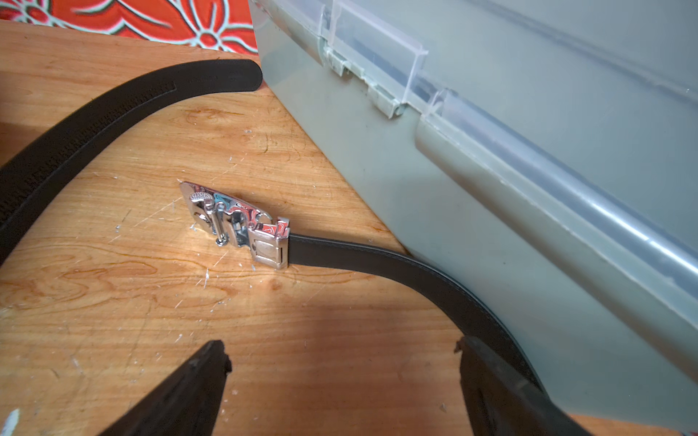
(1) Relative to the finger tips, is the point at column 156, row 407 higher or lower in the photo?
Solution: lower
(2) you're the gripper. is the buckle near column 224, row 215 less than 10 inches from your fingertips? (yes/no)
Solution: yes
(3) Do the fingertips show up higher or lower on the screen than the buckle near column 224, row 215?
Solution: lower
